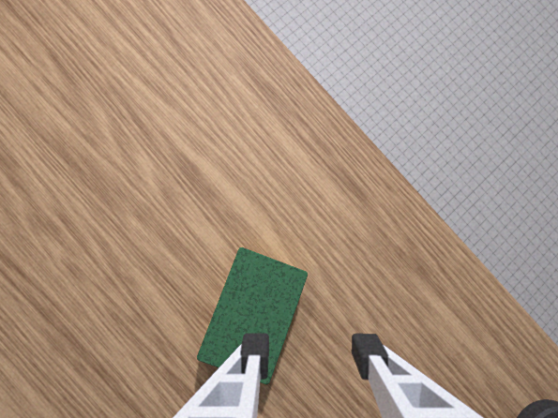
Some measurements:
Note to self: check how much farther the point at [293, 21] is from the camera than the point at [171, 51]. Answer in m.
about 0.959 meters
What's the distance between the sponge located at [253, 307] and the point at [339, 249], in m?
about 0.117 meters
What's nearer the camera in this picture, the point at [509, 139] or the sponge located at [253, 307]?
the sponge located at [253, 307]
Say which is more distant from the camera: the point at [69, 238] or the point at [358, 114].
the point at [358, 114]
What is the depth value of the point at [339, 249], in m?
about 0.380 meters
